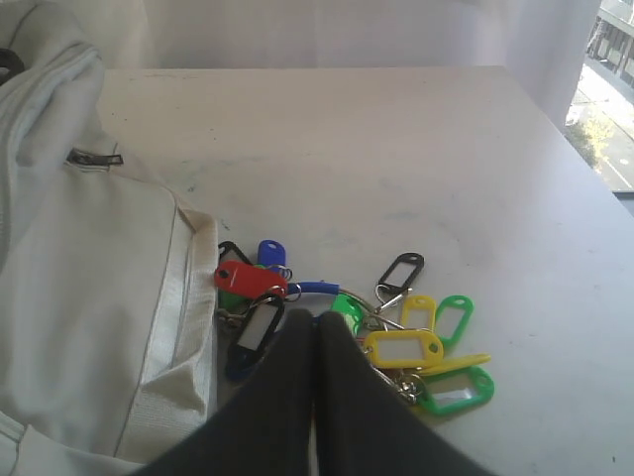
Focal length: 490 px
The bag at <80, 298> lies at roughly 26cm from the camera.
The scene depth at the point at <403, 306> is 33cm.
Seen from the camera, the key tags at <401, 347> lie further off than the point at <216, 448> by about 23cm.
